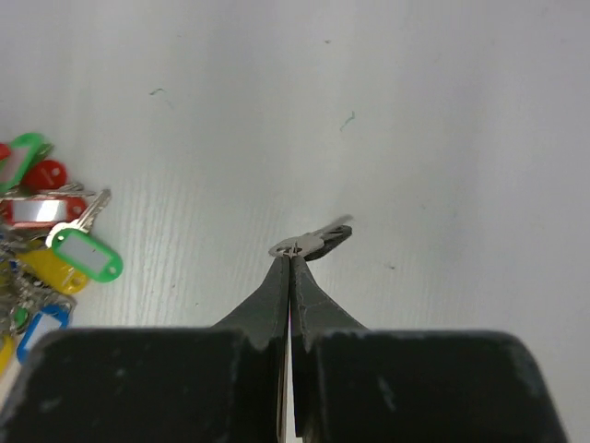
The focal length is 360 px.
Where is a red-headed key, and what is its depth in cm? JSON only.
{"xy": [48, 174], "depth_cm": 24.3}
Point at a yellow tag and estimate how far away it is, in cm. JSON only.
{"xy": [48, 267], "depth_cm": 24.2}
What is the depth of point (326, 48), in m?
0.257
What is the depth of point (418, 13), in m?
0.260
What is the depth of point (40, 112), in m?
0.244
